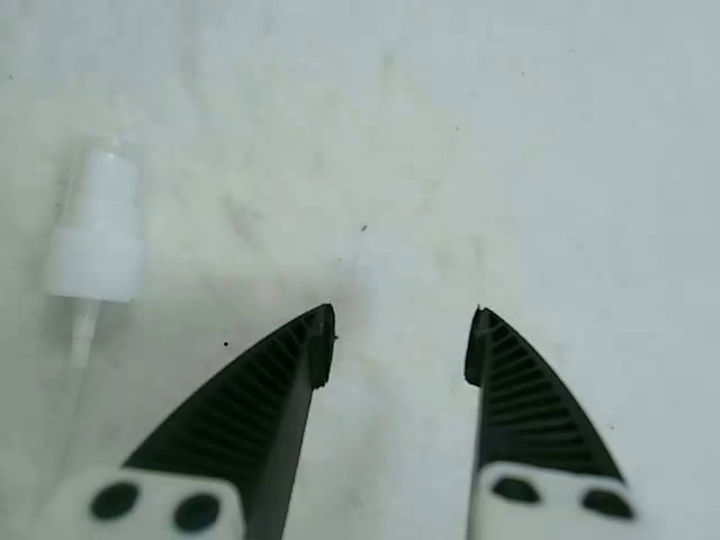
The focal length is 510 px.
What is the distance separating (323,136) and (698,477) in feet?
0.59

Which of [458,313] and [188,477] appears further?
[458,313]

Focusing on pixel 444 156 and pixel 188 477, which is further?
pixel 444 156

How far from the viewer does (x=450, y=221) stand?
174mm

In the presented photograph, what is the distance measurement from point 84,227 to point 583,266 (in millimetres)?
163

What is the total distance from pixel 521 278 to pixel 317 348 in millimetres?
86

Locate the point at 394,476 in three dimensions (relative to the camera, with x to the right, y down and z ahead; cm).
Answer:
(0.7, 6.6, 16.3)

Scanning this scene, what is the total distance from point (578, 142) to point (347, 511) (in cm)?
15.0

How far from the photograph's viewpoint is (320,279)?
0.16m

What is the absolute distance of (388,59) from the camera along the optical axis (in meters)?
0.17

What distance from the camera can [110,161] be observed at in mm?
153

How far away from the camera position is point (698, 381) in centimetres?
18.8

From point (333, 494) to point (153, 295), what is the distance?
0.272 ft

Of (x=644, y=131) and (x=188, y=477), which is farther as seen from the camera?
(x=644, y=131)

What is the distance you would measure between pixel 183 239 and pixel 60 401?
5.8 cm

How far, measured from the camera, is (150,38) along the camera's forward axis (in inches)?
6.32

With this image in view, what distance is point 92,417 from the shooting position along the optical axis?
0.485ft

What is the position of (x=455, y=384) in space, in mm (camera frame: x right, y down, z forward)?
(27, 38, 170)

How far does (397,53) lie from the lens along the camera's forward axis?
0.18 m

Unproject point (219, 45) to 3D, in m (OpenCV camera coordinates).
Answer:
(-0.049, -0.073, 0.164)

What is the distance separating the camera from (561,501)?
0.242 ft
